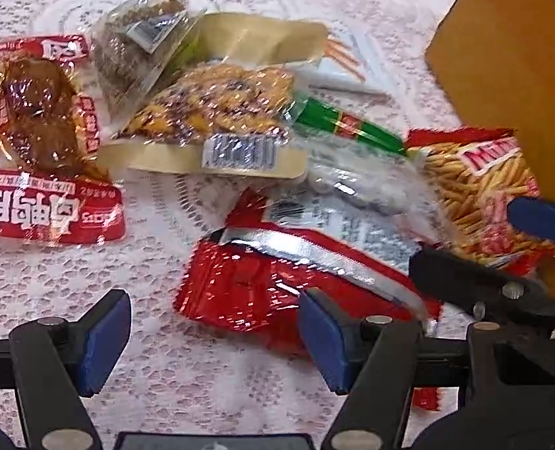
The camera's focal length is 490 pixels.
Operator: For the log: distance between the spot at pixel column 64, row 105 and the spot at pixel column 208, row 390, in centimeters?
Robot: 15.0 cm or so.
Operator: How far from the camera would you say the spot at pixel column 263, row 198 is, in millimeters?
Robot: About 220 mm from the camera.
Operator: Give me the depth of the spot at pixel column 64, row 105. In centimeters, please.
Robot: I'd estimate 21.9 cm.
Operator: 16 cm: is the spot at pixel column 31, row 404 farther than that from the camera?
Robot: no
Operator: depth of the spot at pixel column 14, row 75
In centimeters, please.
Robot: Depth: 21.1 cm.
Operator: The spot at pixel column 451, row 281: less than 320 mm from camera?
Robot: yes
